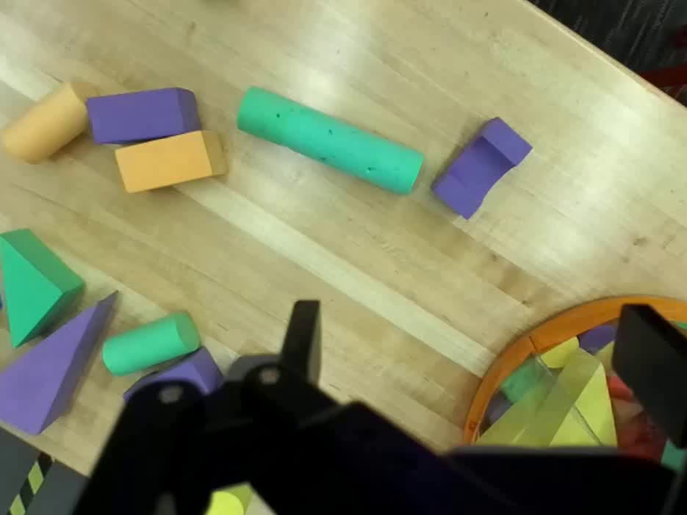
[request] Does the green cylinder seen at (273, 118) measure under 9 cm across? Write 1 for yes and 0 for no.
[reply] 1
[request] What horizontal direction, left or right, takes the green cylinder to the purple block seen at (137, 116) in this picture?
[reply] left
[request] Is it left or right that the yellow block seen at (179, 159) needs to move in order to be horizontally centred in the image?
[reply] right
